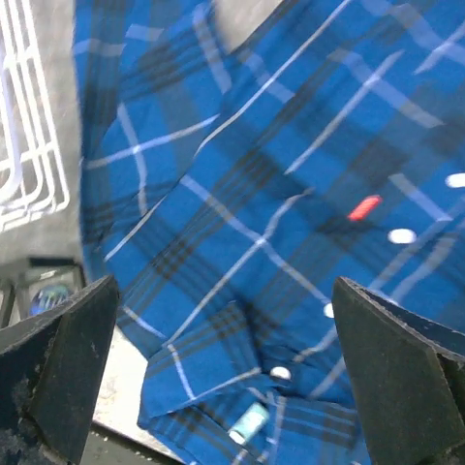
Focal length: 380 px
The off-center distance of the cloth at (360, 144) from the gripper centerline is 12.0 cm right.
Counting only the direction the gripper points, the cloth is ahead of the jaw tips by 19.4 cm.
